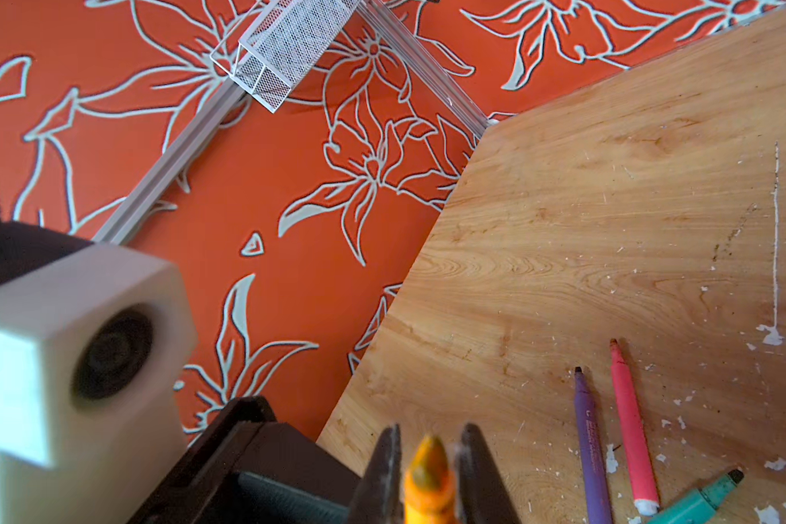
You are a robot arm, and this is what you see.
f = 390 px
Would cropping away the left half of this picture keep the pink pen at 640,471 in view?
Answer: yes
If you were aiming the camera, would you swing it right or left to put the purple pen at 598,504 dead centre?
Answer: right
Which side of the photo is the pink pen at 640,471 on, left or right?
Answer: right
